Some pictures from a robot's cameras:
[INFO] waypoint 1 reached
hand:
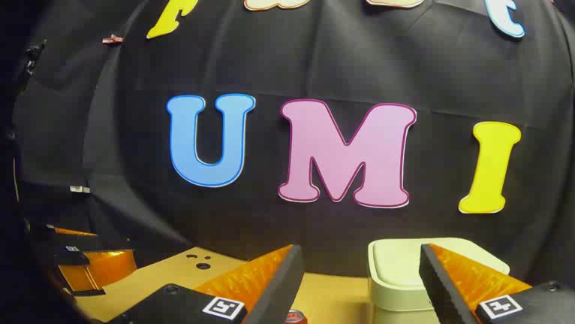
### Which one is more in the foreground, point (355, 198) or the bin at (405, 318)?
the bin at (405, 318)

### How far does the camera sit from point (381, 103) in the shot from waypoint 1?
54.3 cm

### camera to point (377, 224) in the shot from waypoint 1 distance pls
60.4 cm

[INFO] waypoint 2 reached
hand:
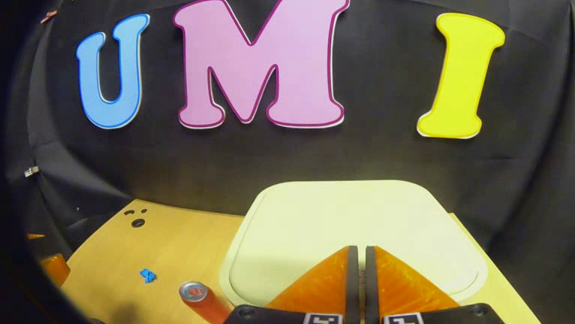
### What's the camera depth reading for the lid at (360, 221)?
20.7 cm

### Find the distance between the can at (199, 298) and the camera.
30.3 cm

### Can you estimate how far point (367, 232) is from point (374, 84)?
31.6 cm

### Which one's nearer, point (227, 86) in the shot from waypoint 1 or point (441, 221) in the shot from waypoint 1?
point (441, 221) in the shot from waypoint 1

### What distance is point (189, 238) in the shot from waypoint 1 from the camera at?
86.7 cm

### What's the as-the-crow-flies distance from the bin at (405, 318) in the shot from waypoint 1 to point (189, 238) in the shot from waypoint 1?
85.3 cm

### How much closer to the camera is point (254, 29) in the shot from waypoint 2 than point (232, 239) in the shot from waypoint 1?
41.1 cm

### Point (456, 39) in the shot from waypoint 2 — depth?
29.8 cm

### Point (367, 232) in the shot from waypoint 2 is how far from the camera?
18.9 cm

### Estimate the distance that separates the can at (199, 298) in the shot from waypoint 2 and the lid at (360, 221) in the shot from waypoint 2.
30.0 cm

